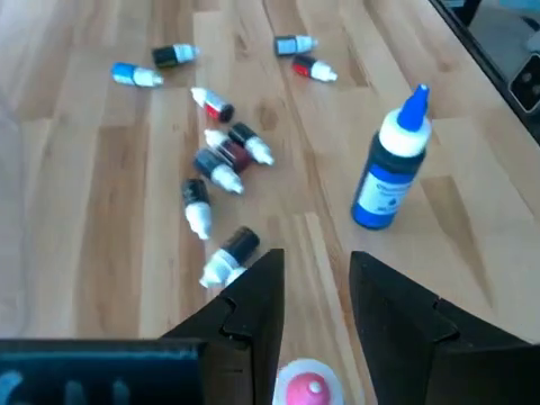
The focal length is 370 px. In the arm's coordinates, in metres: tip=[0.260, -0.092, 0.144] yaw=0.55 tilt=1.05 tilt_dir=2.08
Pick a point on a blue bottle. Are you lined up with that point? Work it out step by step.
Blue bottle: pixel (389, 169)
Spot straight below the gripper: (294, 391)
Offset right in the picture ≈ 0.054 m
Offset up in the picture ≈ 0.108 m
Picture right, in the arm's axes = (cos(yaw), sin(yaw)) = (cos(0.55), sin(0.55)) = (0.853, 0.523)
Picture up, in the arm's axes = (-sin(yaw), cos(yaw)) = (-0.523, 0.853)
Move = offset right · picture right + offset up · picture up = 0.054 · (0.853, 0.523) + 0.108 · (-0.523, 0.853) = (-0.010, 0.120) m
Goal = tip + move = (0.260, -0.092) + (-0.010, 0.120) = (0.250, 0.028) m
Distance to move = √((-0.010)² + 0.120²) = 0.120 m
Lined up (within 0.02 m)? 0.120 ≥ 0.02, so no
